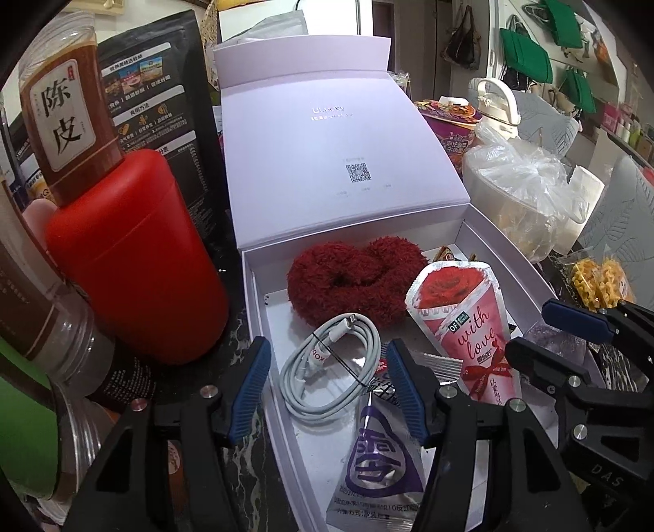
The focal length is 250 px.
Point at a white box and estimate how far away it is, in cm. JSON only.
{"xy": [285, 159], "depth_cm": 20.1}
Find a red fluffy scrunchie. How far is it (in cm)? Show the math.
Position in the image: (334, 278)
Opposite edges: (287, 282), (412, 282)
Span in the image = 412 - 287 = 125 px
True span ≈ 8.5 cm
Distance = focal length × true span / span in the image = 250 × 8.5 / 125 = 17.0 cm
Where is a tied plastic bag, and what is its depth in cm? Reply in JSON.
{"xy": [514, 180], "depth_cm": 18.4}
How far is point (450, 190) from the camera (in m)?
0.213
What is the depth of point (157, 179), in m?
0.110
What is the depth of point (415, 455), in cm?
11.2
